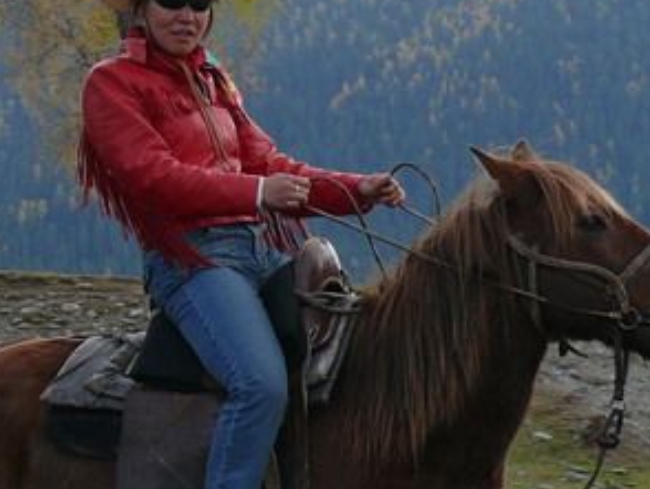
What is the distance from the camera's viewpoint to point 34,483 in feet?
50.1

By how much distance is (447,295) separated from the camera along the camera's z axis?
14.2 metres

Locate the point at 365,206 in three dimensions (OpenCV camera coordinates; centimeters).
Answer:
(15, -14, 1465)

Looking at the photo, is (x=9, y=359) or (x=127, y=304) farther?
(x=127, y=304)

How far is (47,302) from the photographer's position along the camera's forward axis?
5889 centimetres

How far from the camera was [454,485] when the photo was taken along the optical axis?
547 inches

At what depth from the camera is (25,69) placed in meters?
60.8

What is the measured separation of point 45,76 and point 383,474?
47.5 m

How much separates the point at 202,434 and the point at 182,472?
6.1 inches

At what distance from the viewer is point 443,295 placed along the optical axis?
14.2 meters

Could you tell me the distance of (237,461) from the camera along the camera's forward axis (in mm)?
13969

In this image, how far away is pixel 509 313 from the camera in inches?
551

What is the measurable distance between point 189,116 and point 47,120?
48.4 metres

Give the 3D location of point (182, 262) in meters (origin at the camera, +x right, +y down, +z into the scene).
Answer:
(-0.52, 0.06, 14.67)

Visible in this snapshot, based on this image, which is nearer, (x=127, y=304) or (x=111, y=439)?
(x=111, y=439)

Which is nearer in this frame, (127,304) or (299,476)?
(299,476)

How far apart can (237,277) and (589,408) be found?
3892 cm

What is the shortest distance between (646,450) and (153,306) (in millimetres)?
36854

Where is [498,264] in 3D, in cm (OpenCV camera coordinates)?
(60, 7, 1405)

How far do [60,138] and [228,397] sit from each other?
47.8 meters

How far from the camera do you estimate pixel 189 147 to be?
14807 mm
